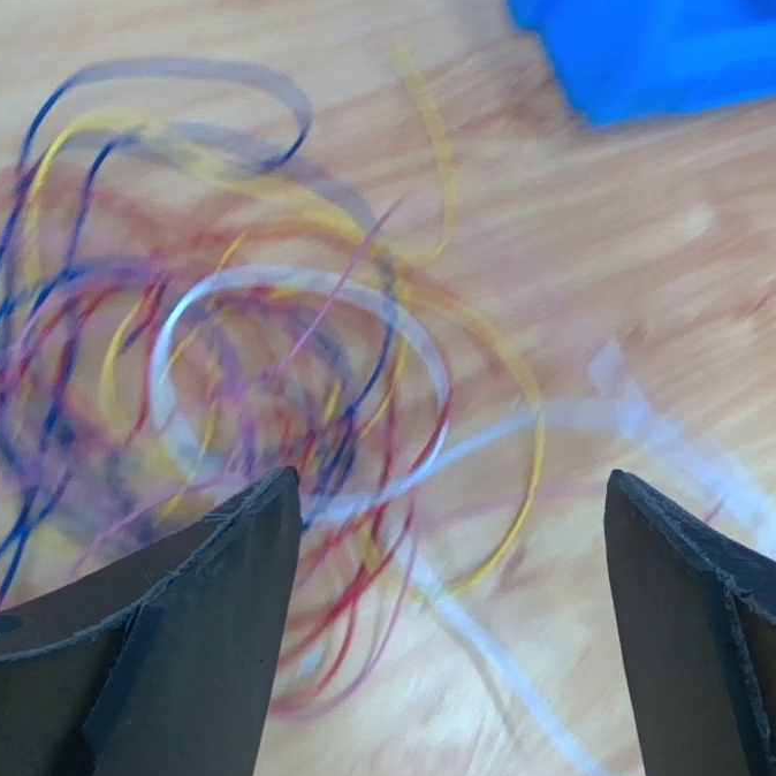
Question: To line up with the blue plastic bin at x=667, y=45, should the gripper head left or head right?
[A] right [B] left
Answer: A

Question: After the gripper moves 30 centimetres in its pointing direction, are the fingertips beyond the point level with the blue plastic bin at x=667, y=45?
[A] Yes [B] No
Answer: A

